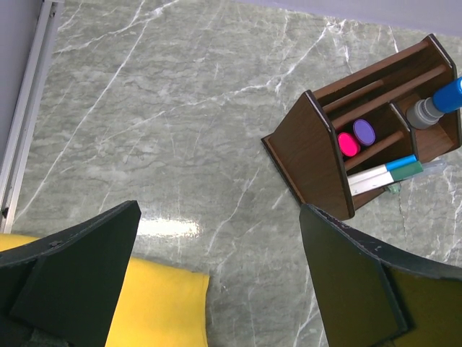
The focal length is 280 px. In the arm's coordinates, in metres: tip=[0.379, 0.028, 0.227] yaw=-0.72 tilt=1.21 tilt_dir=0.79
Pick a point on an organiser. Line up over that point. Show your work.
Organiser: at (313, 171)
Going straight down, the gripper lands at: (197, 243)
Error right in the image ≈ 0.120 m
Error up in the image ≈ 0.074 m
Image right, in the arm's axes = (cos(yaw), sin(yaw)) = (cos(-0.72), sin(-0.72)) = (0.752, -0.659)
Image up, in the arm's axes = (-sin(yaw), cos(yaw)) = (0.659, 0.752)
Move = error right × image right + error up × image up = 0.120 × (0.752, -0.659) + 0.074 × (0.659, 0.752) = (0.139, -0.023) m
New position = tip + move = (0.379, 0.028) + (0.139, -0.023) = (0.518, 0.005) m
Length of the move = √(0.139² + (-0.023)²) = 0.141 m
Already lined up (within 0.02 m)? 0.141 ≥ 0.02, so no
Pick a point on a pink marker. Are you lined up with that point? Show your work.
Pink marker: at (350, 147)
Going straight down, the gripper lands at: (197, 243)
Error right in the image ≈ 0.143 m
Error up in the image ≈ 0.088 m
Image right, in the arm's axes = (cos(yaw), sin(yaw)) = (cos(-0.72), sin(-0.72)) = (0.752, -0.659)
Image up, in the arm's axes = (-sin(yaw), cos(yaw)) = (0.659, 0.752)
Move = error right × image right + error up × image up = 0.143 × (0.752, -0.659) + 0.088 × (0.659, 0.752) = (0.166, -0.028) m
New position = tip + move = (0.379, 0.028) + (0.166, -0.028) = (0.545, 0.000) m
Length of the move = √(0.166² + (-0.028)²) = 0.168 m
Lined up (within 0.02 m)? 0.168 ≥ 0.02, so no
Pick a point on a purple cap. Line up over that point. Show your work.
Purple cap: at (364, 133)
Going straight down, the gripper lands at: (197, 243)
Error right in the image ≈ 0.145 m
Error up in the image ≈ 0.094 m
Image right, in the arm's axes = (cos(yaw), sin(yaw)) = (cos(-0.72), sin(-0.72)) = (0.752, -0.659)
Image up, in the arm's axes = (-sin(yaw), cos(yaw)) = (0.659, 0.752)
Move = error right × image right + error up × image up = 0.145 × (0.752, -0.659) + 0.094 × (0.659, 0.752) = (0.171, -0.025) m
New position = tip + move = (0.379, 0.028) + (0.171, -0.025) = (0.550, 0.003) m
Length of the move = √(0.171² + (-0.025)²) = 0.173 m
Already lined up (within 0.02 m)? 0.173 ≥ 0.02, so no
